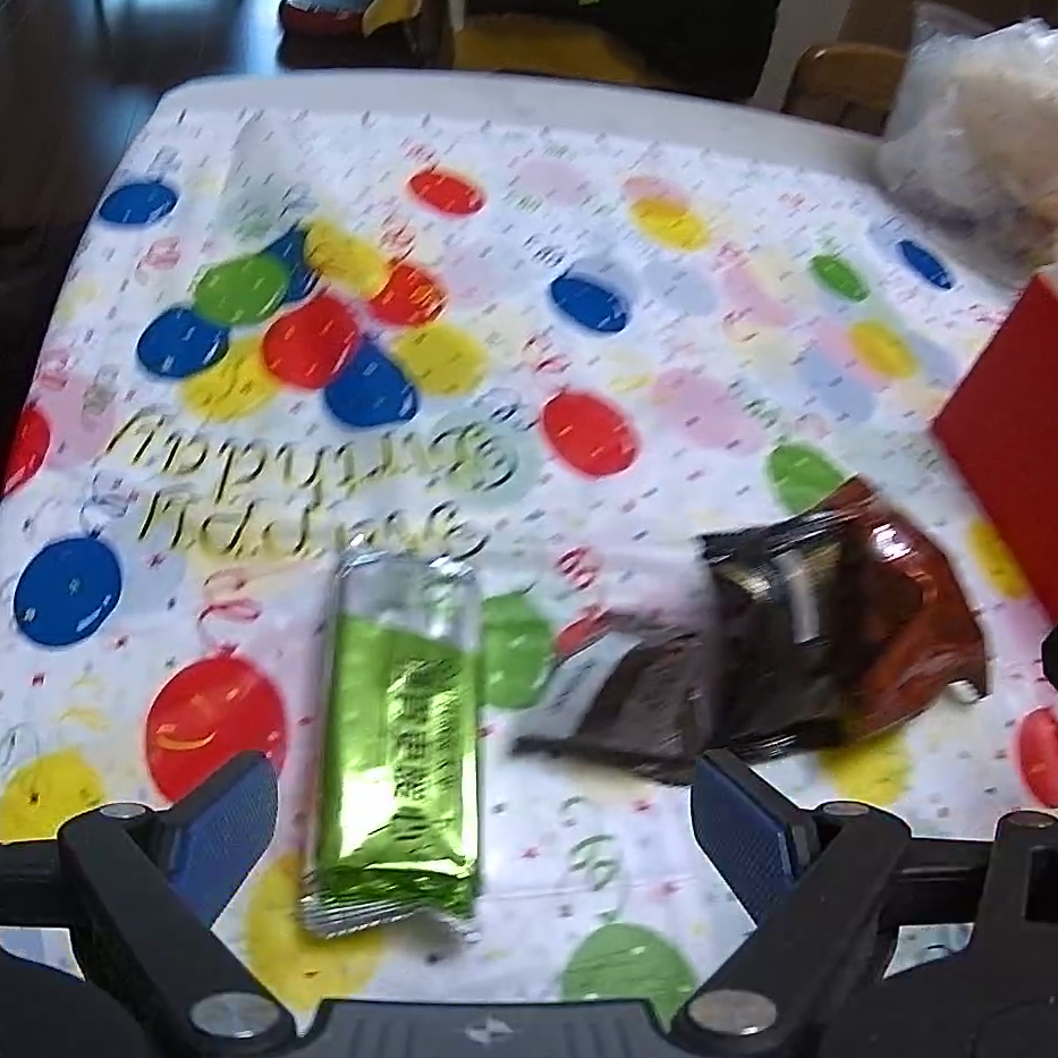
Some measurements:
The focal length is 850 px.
Input: Image-space vertical direction needed to move the green packet onto the box located at (1046, 428): up or down?
Output: up
Input: Toward the box located at (1046, 428): must the green packet shift left or right in the frame?
Output: right
Input: Is the measured width of the green packet above 6 cm? Return a boolean.
Output: false
Input: To end up at the green packet, does the box located at (1046, 428) have to move farther from the camera or closer to it?
Output: closer
